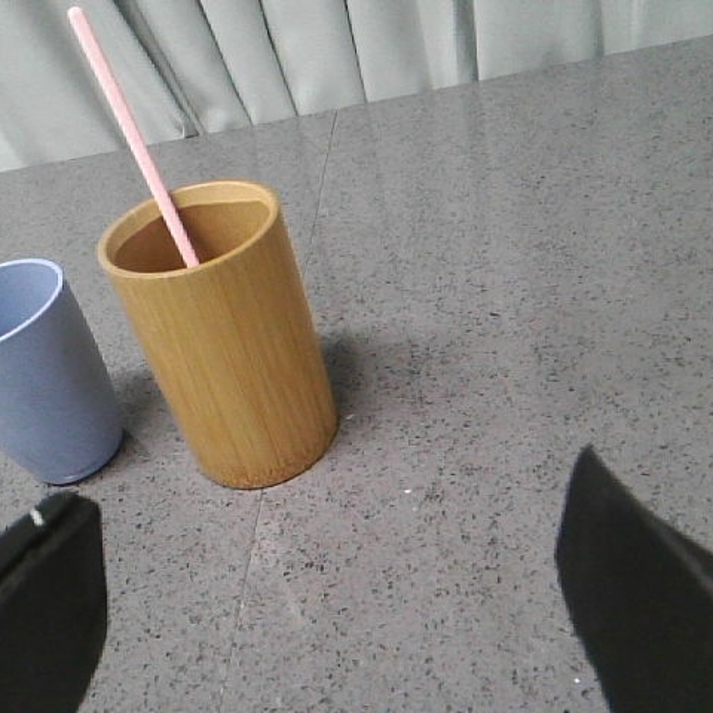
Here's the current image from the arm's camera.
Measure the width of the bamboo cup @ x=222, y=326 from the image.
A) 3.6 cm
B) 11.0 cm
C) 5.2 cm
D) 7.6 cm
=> D
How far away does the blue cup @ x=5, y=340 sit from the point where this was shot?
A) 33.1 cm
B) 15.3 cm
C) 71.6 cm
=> A
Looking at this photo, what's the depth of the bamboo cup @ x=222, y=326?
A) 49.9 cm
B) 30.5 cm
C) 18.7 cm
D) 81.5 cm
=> B
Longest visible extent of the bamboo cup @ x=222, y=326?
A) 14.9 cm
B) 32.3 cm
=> A
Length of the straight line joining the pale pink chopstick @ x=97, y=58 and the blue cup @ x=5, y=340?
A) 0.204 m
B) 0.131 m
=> B
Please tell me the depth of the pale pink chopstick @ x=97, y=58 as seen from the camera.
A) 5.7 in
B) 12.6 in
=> B
